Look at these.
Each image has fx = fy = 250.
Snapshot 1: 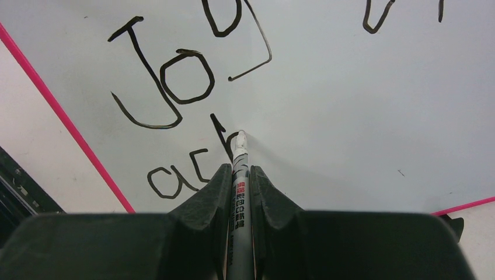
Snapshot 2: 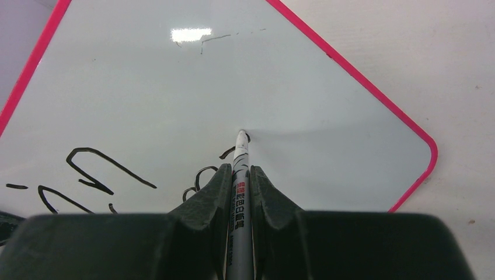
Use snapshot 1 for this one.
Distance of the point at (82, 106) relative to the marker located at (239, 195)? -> about 12.6 centimetres
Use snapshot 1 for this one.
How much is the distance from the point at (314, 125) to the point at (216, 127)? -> about 7.5 centimetres
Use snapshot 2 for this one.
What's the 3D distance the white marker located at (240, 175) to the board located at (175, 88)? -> about 8.4 centimetres
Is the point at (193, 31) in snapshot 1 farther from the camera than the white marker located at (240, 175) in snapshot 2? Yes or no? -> yes
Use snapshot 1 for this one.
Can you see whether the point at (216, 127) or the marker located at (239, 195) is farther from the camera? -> the point at (216, 127)
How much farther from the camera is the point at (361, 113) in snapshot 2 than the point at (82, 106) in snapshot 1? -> 3.2 centimetres
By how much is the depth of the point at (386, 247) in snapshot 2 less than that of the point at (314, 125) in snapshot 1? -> 16.4 centimetres
